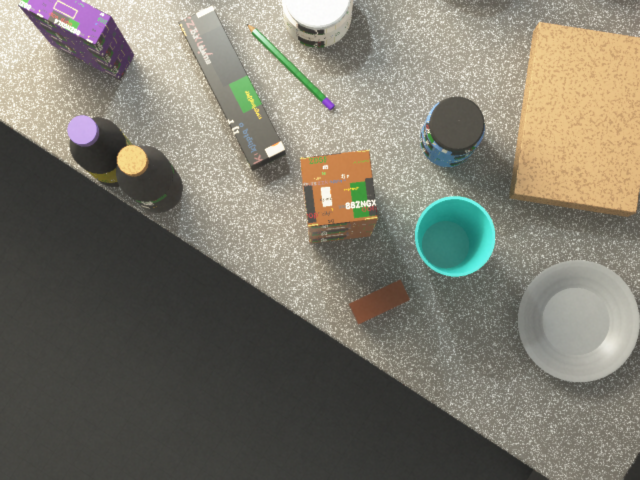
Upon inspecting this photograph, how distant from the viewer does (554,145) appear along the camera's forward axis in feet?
5.17

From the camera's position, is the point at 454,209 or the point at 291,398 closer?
the point at 454,209

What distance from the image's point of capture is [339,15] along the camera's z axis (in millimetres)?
1538

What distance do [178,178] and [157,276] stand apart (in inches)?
30.93

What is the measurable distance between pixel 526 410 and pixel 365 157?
391 mm

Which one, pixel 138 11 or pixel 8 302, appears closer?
pixel 138 11

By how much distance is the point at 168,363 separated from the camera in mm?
2318

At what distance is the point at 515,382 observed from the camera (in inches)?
62.84

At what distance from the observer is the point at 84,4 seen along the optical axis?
4.739 ft

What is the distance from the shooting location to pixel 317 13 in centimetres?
153.8

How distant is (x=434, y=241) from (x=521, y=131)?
16.6 cm

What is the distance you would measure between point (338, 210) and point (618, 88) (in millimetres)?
400

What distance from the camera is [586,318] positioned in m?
1.60

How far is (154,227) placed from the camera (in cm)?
233.8

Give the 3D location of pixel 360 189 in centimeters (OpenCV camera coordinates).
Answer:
(4.3, -5.3, 141.3)

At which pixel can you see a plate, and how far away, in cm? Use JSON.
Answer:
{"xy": [578, 321], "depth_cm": 159.9}

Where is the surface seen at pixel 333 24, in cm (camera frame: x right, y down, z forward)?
(1.5, -24.7, 154.3)

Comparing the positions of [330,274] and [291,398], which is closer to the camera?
[330,274]
